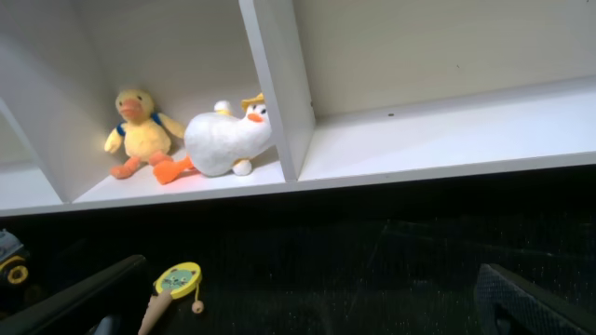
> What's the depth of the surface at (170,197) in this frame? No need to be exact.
~35 centimeters
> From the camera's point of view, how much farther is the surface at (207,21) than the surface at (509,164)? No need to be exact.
~13 centimeters
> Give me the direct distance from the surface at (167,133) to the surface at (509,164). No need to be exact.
~43 centimeters
